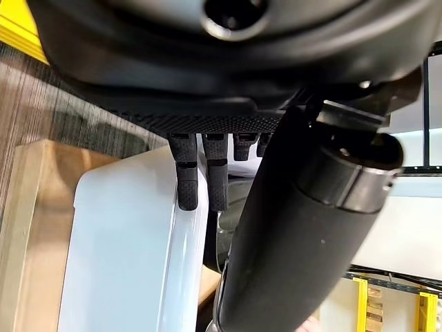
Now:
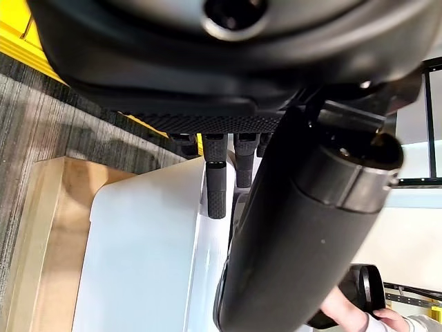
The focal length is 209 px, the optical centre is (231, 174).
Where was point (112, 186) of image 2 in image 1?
[95, 171]
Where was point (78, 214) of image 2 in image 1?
[61, 198]
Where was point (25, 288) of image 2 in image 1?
[11, 274]
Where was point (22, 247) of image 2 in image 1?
[6, 233]
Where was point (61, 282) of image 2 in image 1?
[46, 269]
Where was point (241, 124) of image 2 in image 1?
on the gripper
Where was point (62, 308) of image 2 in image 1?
[47, 295]
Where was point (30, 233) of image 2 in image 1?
[13, 219]
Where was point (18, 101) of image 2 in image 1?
out of view
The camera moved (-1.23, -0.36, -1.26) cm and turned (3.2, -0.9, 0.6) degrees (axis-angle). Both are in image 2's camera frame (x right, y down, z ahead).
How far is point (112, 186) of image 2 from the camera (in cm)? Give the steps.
Same point in image 1: (95, 171)
Lens distortion: small
Without the rotation = (95, 171) rotated by (-3.2, 0.9, -0.6) degrees = (100, 184)
Disparity in x = 100 - 112 = -12 px
Pixels from centre = 100 - 231 = -131 px
Depth = (focal length * move right - pixels from centre * move ahead) / disparity = (209 * (-1.23) - (-131) * (-1.26)) / (-12) = (-257.07 - 165.06) / (-12) = -422.13 / (-12) = 35.2 cm
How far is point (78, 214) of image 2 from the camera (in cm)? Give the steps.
Same point in image 1: (61, 198)
Lens distortion: small
Without the rotation = (61, 198) rotated by (-3.2, 0.9, -0.6) degrees = (65, 211)
Disparity in x = 65 - 78 = -13 px
Pixels from centre = 65 - 231 = -166 px
Depth = (focal length * move right - pixels from centre * move ahead) / disparity = (209 * (-1.23) - (-166) * (-1.26)) / (-13) = (-257.07 - 209.16) / (-13) = -466.23 / (-13) = 35.9 cm
